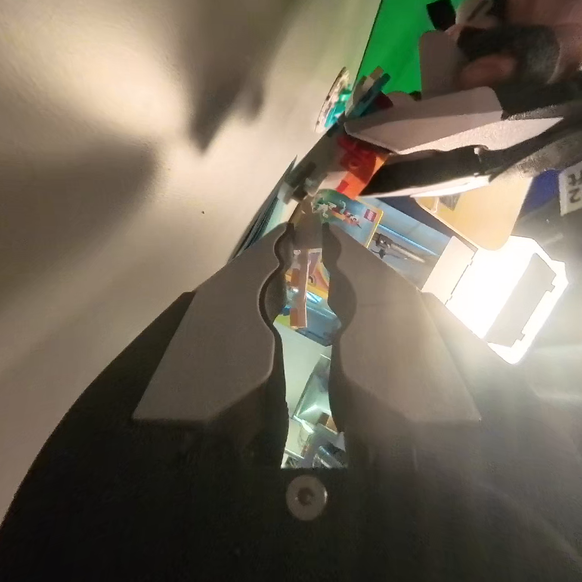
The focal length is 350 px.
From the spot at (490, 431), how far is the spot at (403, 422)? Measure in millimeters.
15 millimetres.
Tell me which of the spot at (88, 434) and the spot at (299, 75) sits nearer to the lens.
The spot at (88, 434).
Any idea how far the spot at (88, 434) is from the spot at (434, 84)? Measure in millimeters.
177 millimetres.
